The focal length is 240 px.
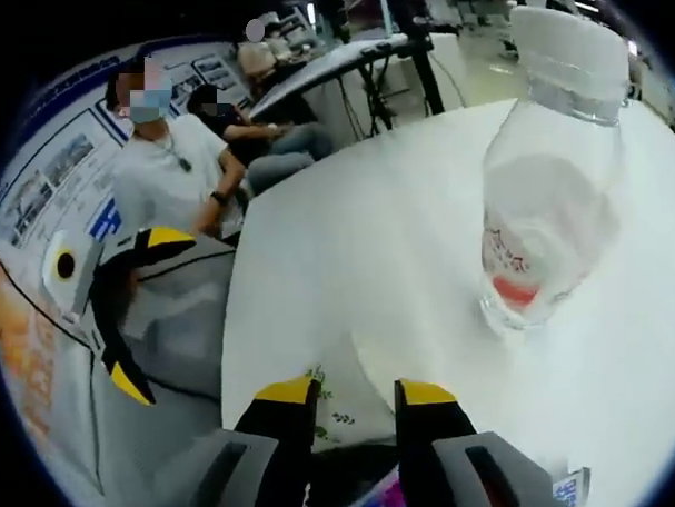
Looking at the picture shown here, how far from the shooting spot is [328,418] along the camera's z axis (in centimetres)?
10.5

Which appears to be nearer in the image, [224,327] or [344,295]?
[344,295]

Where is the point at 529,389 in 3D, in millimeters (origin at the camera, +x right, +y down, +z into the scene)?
(131, 92, 99)

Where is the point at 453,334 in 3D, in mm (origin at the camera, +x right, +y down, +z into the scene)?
(86, 59, 152)

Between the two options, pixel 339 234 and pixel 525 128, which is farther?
pixel 339 234

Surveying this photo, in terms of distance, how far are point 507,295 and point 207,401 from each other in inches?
12.84

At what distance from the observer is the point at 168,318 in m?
0.24

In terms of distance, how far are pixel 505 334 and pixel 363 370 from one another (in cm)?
11.0

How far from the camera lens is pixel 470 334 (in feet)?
0.48

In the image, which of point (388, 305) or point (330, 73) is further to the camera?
point (330, 73)

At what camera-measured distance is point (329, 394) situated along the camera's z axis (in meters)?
0.11

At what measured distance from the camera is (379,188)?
278 millimetres

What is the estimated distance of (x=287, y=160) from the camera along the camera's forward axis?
3.458ft

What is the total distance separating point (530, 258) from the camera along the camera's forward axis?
0.196 ft

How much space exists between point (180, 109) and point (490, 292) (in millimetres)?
3032

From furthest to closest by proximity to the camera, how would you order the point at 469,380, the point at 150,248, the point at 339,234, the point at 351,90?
1. the point at 351,90
2. the point at 339,234
3. the point at 150,248
4. the point at 469,380

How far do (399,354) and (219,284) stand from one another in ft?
0.90

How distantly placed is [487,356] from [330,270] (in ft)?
0.55

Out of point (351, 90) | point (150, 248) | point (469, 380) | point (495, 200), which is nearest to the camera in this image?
point (495, 200)

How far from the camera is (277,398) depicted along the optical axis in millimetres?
82

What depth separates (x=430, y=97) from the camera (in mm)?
432

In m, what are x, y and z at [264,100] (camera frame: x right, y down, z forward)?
(-0.132, -0.272, 0.339)

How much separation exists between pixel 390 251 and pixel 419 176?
0.11 metres
